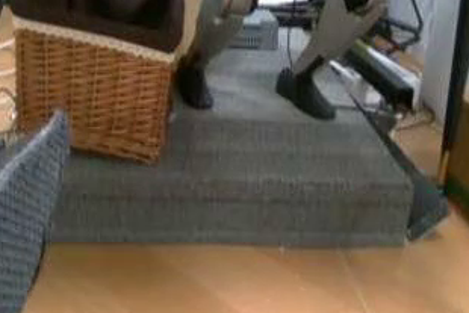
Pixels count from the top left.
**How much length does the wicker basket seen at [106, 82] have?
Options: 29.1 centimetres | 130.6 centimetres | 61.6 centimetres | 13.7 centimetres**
29.1 centimetres

